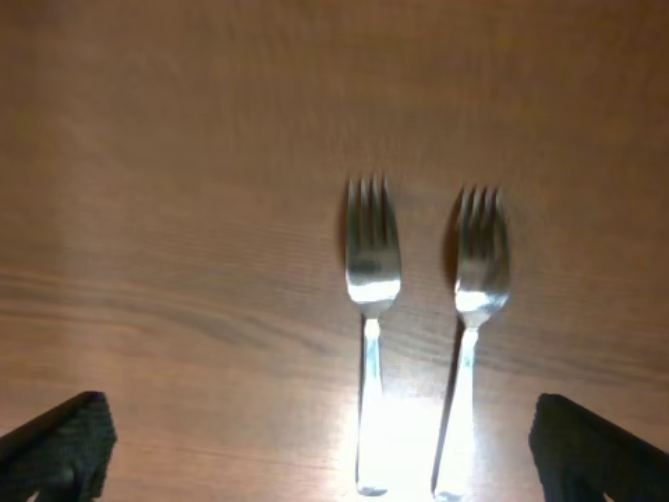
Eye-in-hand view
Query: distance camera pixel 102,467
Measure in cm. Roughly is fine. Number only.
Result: 9
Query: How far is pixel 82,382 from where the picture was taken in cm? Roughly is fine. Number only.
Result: 25
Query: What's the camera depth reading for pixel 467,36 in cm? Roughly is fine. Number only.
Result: 21
